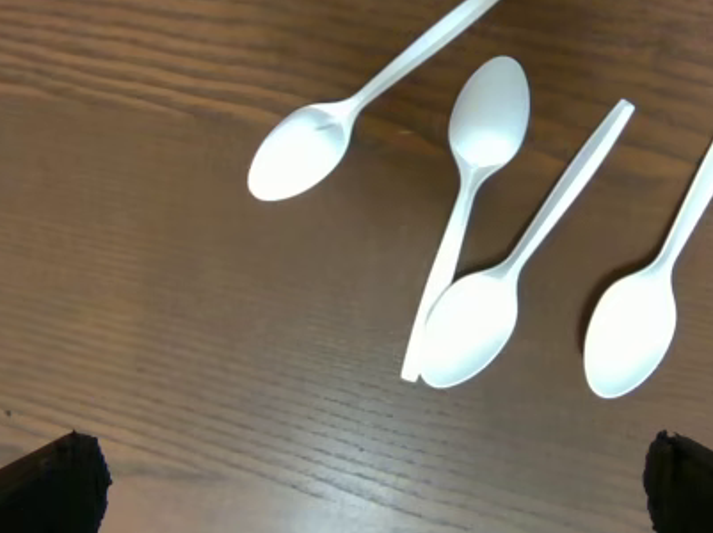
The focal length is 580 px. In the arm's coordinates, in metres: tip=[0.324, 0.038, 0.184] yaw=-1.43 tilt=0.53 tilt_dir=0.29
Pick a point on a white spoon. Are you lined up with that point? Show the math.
White spoon: pixel (468, 329)
Going straight down, the gripper lands at: (399, 355)
Gap right in the picture ≈ 0.033 m
Gap up in the picture ≈ 0.014 m
Picture right, in the arm's axes = (cos(yaw), sin(yaw)) = (cos(-1.43), sin(-1.43)) = (0.140, -0.990)
Picture up, in the arm's axes = (-sin(yaw), cos(yaw)) = (0.990, 0.140)
Move = gap right × picture right + gap up × picture up = 0.033 × (0.140, -0.990) + 0.014 × (0.990, 0.140) = (0.018, -0.031) m
Goal = tip + move = (0.324, 0.038) + (0.018, -0.031) = (0.342, 0.007) m
Distance to move = √(0.018² + (-0.031)²) = 0.036 m
Lined up (within 0.02 m)? 0.036 ≥ 0.02, so no
